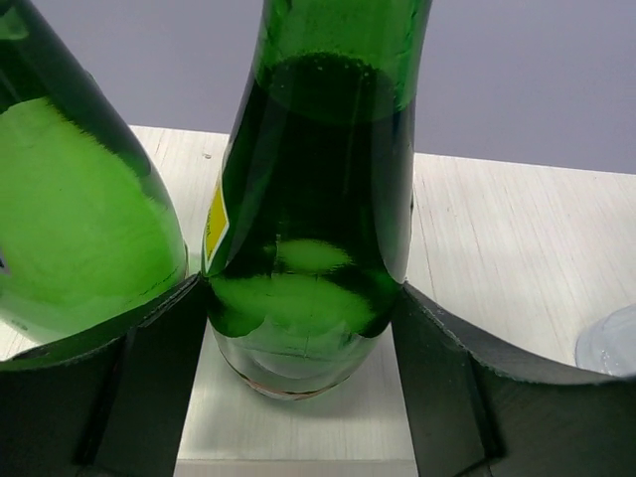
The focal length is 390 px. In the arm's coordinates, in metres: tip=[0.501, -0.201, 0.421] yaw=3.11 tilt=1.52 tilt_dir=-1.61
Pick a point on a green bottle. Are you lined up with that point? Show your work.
Green bottle: pixel (313, 199)
Where the gripper would land, going straight down: (301, 287)
Offset right in the picture: about -0.005 m, after correcting for the viewing angle (in raw pixels, the point is right of the landing spot)
Offset up in the picture: about -0.012 m, after correcting for the viewing angle (in raw pixels, the point is above the landing spot)
Picture right, in the arm's axes = (cos(yaw), sin(yaw)) = (cos(3.11), sin(3.11)) = (-1.000, 0.032)
Picture up, in the arm's axes = (-sin(yaw), cos(yaw)) = (-0.032, -1.000)
Move = offset right * picture right + offset up * picture up = -0.005 * (-1.000, 0.032) + (-0.012) * (-0.032, -1.000) = (0.005, 0.012) m
Goal = tip + move = (0.501, -0.201) + (0.005, 0.012) = (0.506, -0.189) m
Distance to move = sqrt(0.005^2 + 0.012^2) = 0.013 m
Lined up (within 0.02 m)? 0.013 < 0.02, so yes
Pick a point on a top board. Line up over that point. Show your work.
Top board: pixel (497, 258)
Where the gripper would land, going straight down: (301, 287)
Offset right in the picture: about 0.126 m
Offset up in the picture: about 0.061 m
Picture right, in the arm's axes = (cos(yaw), sin(yaw)) = (cos(3.11), sin(3.11)) = (-1.000, 0.032)
Picture up, in the arm's axes = (-sin(yaw), cos(yaw)) = (-0.032, -1.000)
Move = offset right * picture right + offset up * picture up = 0.126 * (-1.000, 0.032) + 0.061 * (-0.032, -1.000) = (-0.128, -0.057) m
Goal = tip + move = (0.501, -0.201) + (-0.128, -0.057) = (0.373, -0.258) m
Distance to move = sqrt((-0.128)^2 + (-0.057)^2) = 0.140 m
Lined up to begin with (within 0.02 m)? 0.140 >= 0.02, so no
